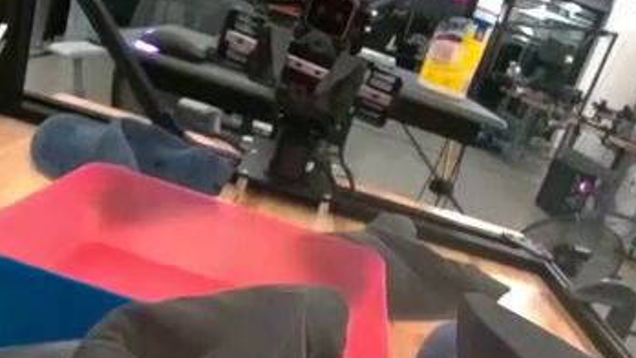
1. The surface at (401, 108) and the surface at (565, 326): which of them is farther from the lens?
The surface at (401, 108).
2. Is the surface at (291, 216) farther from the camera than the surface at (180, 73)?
No.
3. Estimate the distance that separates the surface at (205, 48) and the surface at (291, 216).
0.57 metres.
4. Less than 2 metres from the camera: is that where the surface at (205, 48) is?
Yes.
